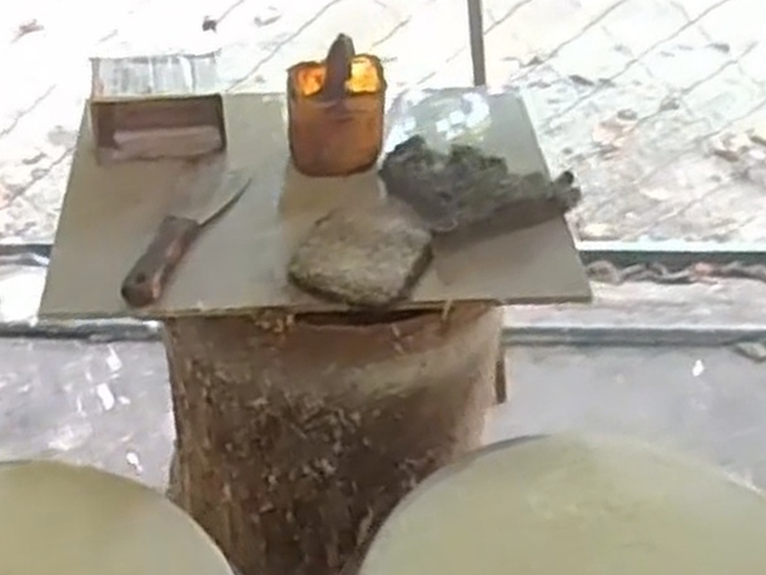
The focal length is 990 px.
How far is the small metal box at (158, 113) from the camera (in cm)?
100.7
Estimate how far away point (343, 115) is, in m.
0.92
